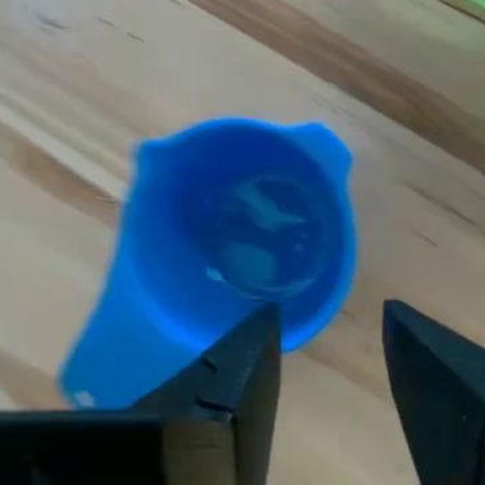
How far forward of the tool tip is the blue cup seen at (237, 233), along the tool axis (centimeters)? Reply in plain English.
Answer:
Along the tool axis, the blue cup seen at (237, 233) sits beyond the tool tip by 6.7 cm.
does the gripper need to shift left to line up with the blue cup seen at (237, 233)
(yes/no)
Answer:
Yes.
